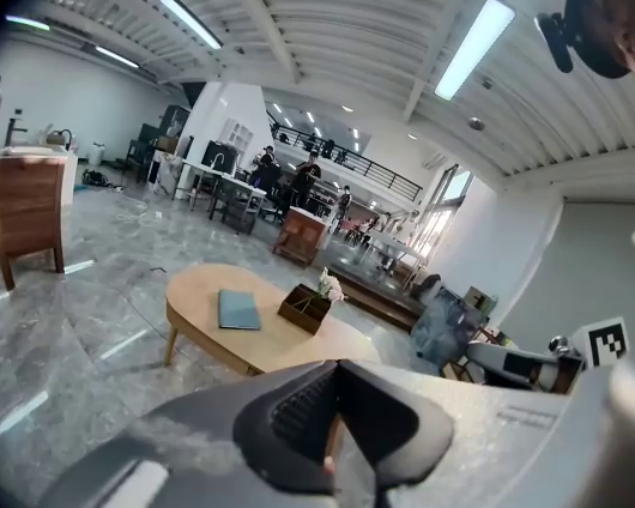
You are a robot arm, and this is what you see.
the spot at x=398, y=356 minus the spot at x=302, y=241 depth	-4 feet
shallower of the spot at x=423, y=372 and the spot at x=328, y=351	the spot at x=328, y=351
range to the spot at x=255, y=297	3 feet
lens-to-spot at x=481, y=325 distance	5 feet
